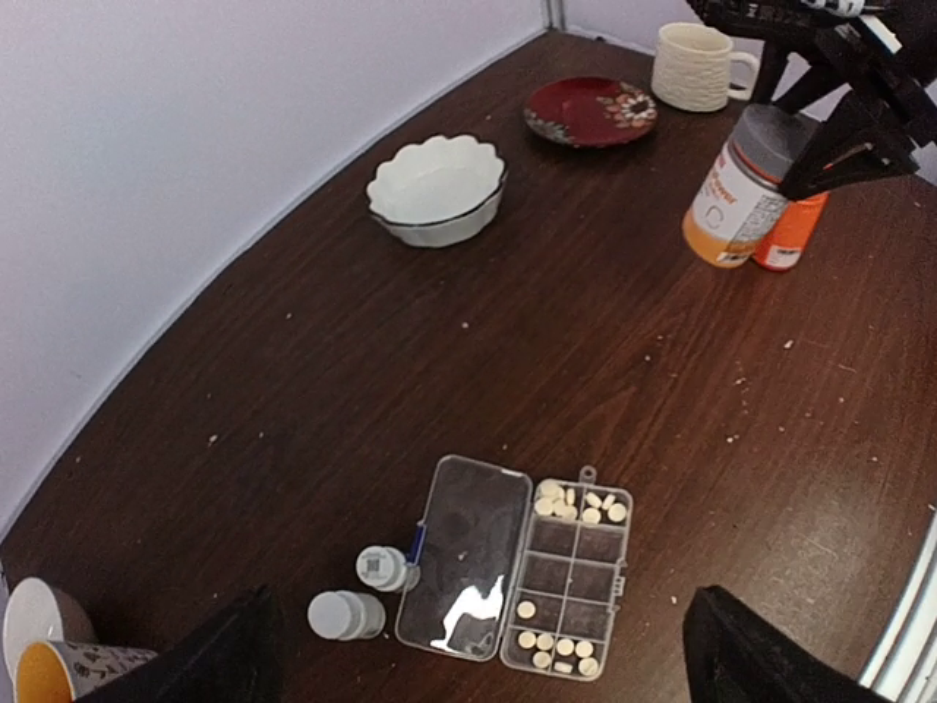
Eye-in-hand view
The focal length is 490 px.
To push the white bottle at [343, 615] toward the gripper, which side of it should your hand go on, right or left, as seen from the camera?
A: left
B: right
A
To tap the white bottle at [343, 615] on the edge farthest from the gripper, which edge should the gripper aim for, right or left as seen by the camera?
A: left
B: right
A
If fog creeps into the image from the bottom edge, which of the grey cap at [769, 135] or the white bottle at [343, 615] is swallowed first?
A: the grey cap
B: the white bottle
B
